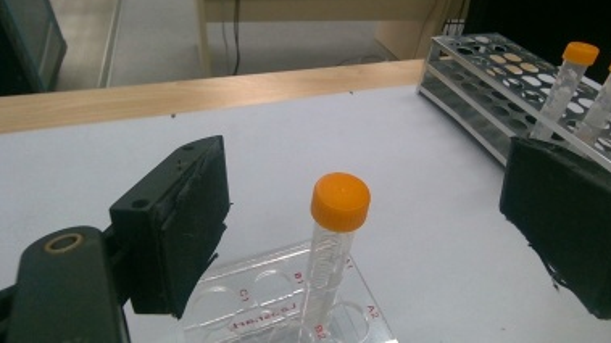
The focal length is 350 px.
How wide should I open the fingers to get around the orange cap at 342,197? Roughly is fine.
Somewhere near 2 centimeters.
